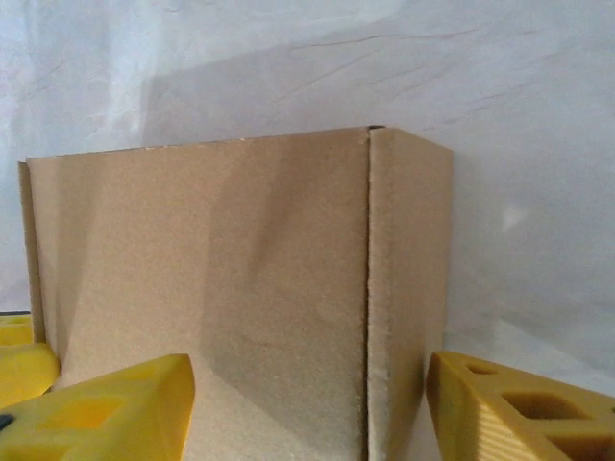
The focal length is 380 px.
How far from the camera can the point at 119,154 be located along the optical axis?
0.373ft

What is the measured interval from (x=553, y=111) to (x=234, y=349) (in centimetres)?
10.0

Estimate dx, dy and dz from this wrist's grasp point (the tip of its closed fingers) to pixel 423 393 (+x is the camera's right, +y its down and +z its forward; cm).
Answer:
(2.9, 0.5, 0.1)

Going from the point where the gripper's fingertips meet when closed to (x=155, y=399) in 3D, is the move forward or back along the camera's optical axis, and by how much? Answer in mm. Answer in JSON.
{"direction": "back", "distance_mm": 20}

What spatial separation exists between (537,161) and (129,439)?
11.1 cm

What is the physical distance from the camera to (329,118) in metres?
0.129

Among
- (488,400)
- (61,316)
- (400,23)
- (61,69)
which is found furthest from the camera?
(61,69)

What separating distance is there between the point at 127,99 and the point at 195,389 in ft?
0.494

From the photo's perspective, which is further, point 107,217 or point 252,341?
point 107,217

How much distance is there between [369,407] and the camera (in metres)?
0.075

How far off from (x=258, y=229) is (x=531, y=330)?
0.080 meters

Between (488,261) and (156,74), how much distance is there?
16.1 cm

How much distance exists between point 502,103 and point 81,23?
0.217 meters

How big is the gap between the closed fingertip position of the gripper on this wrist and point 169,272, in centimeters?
4.7

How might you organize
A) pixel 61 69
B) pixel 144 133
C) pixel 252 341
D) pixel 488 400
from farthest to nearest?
pixel 61 69 > pixel 144 133 > pixel 252 341 > pixel 488 400

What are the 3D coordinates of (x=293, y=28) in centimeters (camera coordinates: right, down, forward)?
(-0.3, -7.2, 13.3)

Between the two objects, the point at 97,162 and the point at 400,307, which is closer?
the point at 400,307

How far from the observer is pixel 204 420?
10.3 centimetres

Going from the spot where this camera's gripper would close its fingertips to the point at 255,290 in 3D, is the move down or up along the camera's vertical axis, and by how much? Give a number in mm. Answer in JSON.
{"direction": "up", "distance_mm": 22}

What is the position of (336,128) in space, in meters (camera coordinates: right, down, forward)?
(0.011, -0.035, 0.128)

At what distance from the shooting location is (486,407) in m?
0.065

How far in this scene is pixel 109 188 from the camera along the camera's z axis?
0.118 m

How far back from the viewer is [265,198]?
83mm

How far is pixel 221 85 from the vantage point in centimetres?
15.4

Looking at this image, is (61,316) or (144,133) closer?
(61,316)

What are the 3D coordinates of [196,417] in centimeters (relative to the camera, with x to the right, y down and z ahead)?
(-3.0, 5.2, 10.5)

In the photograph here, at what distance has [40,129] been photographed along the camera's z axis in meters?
0.241
